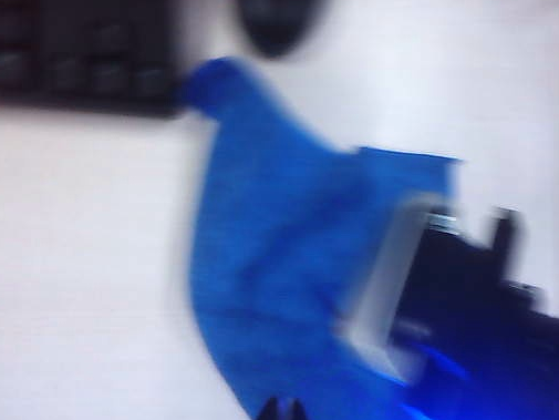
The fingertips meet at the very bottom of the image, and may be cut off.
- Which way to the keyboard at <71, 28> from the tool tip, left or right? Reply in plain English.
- The answer is left.
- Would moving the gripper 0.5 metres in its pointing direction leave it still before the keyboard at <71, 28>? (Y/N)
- N
